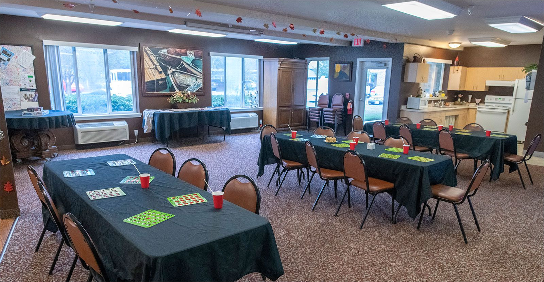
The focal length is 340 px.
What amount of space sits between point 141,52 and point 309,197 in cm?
529

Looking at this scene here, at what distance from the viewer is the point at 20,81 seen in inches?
243

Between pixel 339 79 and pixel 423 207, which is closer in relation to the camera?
pixel 423 207

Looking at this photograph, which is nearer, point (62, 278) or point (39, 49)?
point (62, 278)

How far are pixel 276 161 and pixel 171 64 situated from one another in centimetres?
439

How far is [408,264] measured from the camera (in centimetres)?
284

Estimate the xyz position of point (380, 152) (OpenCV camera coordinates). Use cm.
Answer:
(131, 14, 404)

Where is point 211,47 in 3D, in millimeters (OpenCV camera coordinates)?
(-1544, -2366, 8547)

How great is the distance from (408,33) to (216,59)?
4663 mm

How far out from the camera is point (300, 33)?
8.05 meters

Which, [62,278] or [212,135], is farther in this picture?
[212,135]

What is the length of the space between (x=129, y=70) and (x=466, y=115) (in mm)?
9201

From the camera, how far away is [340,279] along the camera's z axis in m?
2.65

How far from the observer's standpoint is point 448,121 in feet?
30.3

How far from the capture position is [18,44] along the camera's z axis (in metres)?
6.07

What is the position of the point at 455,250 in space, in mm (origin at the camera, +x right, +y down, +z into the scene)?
(1702, 1009, 3111)

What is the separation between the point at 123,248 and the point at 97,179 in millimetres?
1199

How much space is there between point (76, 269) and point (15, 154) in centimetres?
422

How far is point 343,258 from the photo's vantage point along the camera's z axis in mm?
2930

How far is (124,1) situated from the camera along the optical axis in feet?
14.5

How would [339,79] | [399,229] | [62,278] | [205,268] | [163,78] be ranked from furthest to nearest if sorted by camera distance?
1. [339,79]
2. [163,78]
3. [399,229]
4. [62,278]
5. [205,268]

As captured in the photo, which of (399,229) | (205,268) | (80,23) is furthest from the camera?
(80,23)

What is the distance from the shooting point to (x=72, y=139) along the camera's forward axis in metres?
6.91
